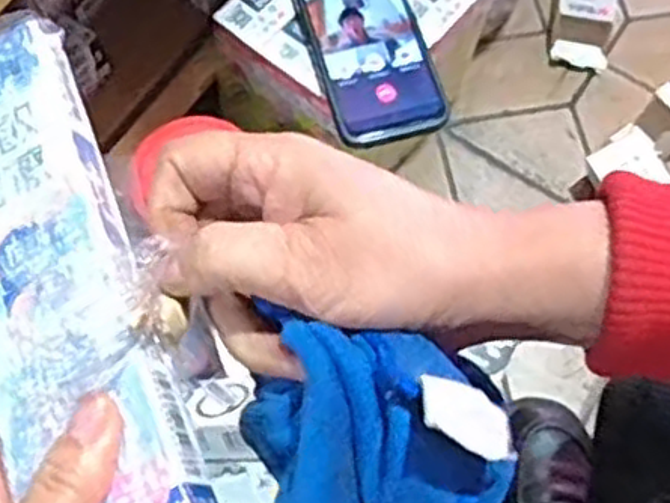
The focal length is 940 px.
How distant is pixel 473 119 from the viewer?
867 millimetres

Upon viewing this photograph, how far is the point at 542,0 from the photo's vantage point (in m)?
0.912

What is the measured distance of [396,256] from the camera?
29.6 centimetres

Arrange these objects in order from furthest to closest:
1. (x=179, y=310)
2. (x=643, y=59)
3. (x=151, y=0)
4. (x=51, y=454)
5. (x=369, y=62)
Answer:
(x=643, y=59) > (x=151, y=0) > (x=369, y=62) > (x=179, y=310) > (x=51, y=454)

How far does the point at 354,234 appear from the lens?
0.294 m

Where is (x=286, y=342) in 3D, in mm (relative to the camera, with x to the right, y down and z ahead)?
(-15, 29, 300)

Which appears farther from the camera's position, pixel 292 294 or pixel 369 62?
pixel 369 62

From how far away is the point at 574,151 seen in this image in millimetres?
856

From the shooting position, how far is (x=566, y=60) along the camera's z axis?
89.4 cm

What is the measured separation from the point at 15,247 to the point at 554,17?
2.268 ft

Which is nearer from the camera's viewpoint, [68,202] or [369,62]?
[68,202]

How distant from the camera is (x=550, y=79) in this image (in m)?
0.889

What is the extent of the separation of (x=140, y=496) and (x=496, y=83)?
677 mm

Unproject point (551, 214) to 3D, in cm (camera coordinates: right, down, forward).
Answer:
(6.8, -1.2, 30.5)

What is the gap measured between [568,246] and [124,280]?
0.467 feet

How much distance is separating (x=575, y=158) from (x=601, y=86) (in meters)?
0.081

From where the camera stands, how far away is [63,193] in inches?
12.44

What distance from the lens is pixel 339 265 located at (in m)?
0.292

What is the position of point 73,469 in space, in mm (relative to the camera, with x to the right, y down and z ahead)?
(-78, 65, 275)

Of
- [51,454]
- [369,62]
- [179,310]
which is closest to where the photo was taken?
[51,454]

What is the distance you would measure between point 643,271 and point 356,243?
87 millimetres

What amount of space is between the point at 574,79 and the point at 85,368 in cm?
69.4

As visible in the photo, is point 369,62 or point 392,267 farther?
point 369,62
